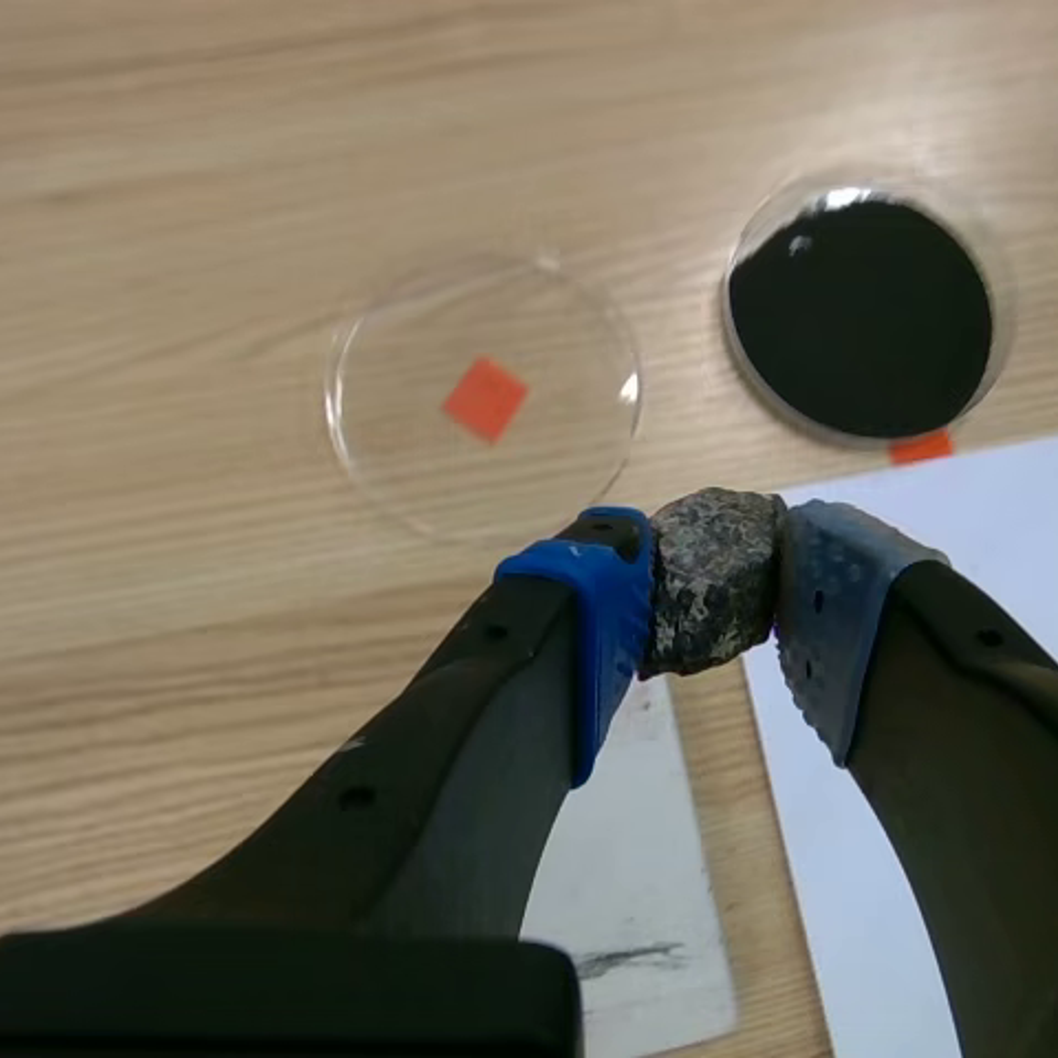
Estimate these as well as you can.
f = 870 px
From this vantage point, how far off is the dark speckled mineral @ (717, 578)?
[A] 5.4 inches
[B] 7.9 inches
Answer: A
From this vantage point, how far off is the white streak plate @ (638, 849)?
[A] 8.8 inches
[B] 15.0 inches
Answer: A
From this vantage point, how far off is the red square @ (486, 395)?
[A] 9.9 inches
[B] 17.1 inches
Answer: A
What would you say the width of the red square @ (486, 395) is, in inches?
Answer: 0.7 inches
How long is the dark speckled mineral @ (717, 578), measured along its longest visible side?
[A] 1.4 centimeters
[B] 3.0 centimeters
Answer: B
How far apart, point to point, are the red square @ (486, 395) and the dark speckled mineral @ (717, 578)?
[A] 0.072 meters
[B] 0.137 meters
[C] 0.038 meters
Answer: B
